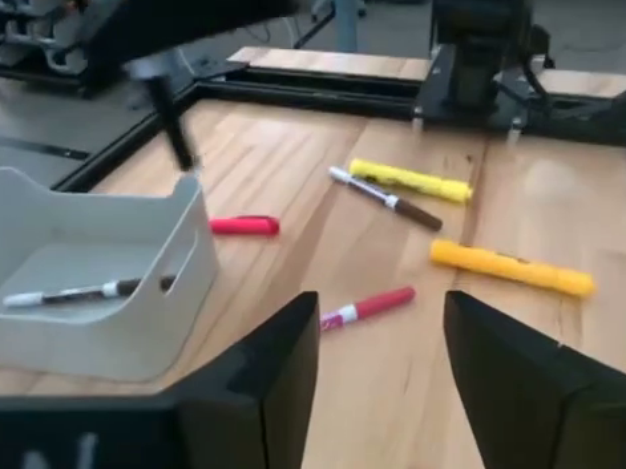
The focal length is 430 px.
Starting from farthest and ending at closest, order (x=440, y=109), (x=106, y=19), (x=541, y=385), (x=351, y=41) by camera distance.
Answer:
(x=351, y=41) > (x=440, y=109) > (x=106, y=19) > (x=541, y=385)

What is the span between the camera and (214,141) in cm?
52.9

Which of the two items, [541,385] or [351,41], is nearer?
[541,385]

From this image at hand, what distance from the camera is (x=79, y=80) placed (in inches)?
107.02

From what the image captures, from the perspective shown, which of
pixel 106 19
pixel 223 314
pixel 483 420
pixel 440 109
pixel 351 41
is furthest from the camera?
pixel 351 41

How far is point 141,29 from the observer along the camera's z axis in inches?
6.34

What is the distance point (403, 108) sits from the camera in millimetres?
508

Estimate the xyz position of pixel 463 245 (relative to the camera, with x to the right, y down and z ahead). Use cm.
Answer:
(12.8, 0.9, 35.6)

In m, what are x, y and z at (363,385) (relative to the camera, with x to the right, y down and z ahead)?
(0.033, 0.098, 0.276)

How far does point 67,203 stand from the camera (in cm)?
38.3

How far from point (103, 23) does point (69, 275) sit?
0.279 meters

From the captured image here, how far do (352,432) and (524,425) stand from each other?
210 mm

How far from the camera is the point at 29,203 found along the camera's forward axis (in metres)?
0.386

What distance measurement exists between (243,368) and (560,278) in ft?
0.993

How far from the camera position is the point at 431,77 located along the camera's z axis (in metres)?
0.523

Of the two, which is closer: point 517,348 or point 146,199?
point 517,348

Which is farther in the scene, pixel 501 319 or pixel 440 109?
pixel 440 109

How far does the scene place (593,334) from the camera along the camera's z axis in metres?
0.281

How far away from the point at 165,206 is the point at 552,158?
378 millimetres

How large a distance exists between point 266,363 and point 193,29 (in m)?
0.144

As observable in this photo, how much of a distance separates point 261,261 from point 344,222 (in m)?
0.084

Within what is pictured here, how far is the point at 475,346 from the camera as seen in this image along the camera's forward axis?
0.084 m

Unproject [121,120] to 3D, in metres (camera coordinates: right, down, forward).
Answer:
(-1.068, -0.641, 2.501)
